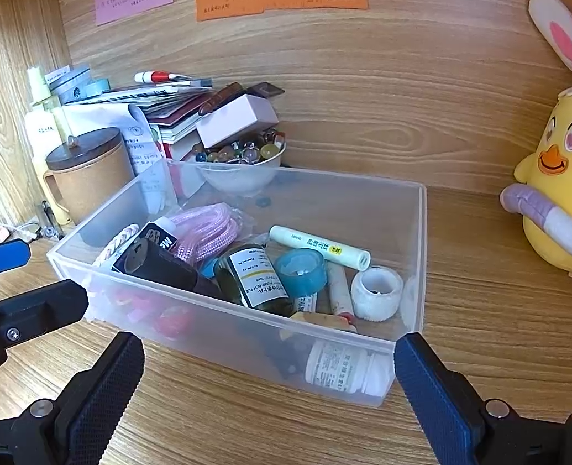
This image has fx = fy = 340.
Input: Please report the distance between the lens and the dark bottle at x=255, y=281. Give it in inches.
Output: 8.7
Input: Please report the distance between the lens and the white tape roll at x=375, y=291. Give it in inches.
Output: 9.8
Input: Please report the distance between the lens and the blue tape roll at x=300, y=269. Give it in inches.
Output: 9.9
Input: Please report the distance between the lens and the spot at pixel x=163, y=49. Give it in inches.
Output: 15.8
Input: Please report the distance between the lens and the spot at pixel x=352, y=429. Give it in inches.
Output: 7.1
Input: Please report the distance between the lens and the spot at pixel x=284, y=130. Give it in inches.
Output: 16.5
